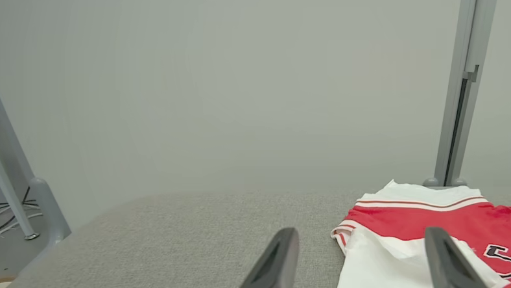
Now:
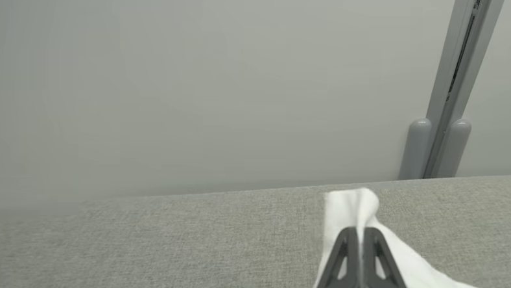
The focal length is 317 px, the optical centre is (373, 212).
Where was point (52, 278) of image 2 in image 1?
[284, 199]
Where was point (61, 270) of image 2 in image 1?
[286, 198]
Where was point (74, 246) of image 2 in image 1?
[288, 193]
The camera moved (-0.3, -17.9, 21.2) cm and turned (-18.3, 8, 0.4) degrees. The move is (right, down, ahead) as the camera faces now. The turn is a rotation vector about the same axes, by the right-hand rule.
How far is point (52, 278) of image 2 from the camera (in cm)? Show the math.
Same point in image 1: (284, 199)
Lens distortion: too large to triangulate
Estimated depth: about 16.0 cm
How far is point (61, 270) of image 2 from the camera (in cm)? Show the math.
Same point in image 1: (286, 198)
Lens distortion: too large to triangulate
Estimated depth: about 16.4 cm
